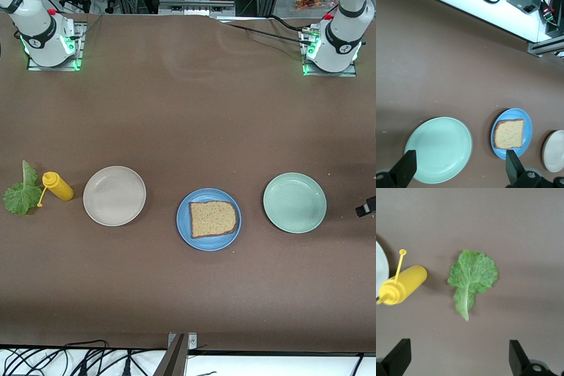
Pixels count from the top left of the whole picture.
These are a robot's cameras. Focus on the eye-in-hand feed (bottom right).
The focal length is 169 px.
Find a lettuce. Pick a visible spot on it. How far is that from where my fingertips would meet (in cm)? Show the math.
Where the fingertips would meet: at (461, 343), depth: about 16.4 cm
Lettuce: at (471, 275), depth: about 41.0 cm
Forward = object depth - fingertip depth = 41.0 - 16.4 = 24.6 cm
Right of the fingertips: about 0.8 cm
Down from the fingertips: about -7.7 cm
Total distance = sqrt(forward^2 + right^2 + down^2) = sqrt(24.6^2 + 0.8^2 + (-7.7)^2) = 25.8 cm
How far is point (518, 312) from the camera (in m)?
0.46
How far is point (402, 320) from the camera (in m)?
0.48
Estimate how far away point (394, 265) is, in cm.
43.3
